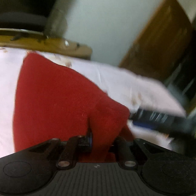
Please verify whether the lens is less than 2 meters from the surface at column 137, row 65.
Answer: Yes
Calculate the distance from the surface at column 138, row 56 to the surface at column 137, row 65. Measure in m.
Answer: A string stretched from the surface at column 138, row 56 to the surface at column 137, row 65 would measure 0.13 meters.
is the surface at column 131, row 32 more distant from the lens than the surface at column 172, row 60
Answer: No
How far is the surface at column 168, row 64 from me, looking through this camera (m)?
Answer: The distance from the camera to the surface at column 168, row 64 is 1.49 meters.
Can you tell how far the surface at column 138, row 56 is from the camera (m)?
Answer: The surface at column 138, row 56 is at a depth of 1.25 meters.
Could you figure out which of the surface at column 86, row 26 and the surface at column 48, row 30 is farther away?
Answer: Between the surface at column 86, row 26 and the surface at column 48, row 30, the one lying at greater depth is the surface at column 86, row 26.
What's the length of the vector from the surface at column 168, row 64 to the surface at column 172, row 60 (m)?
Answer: Taking depth into account, the surface at column 168, row 64 and the surface at column 172, row 60 are 0.10 meters apart.
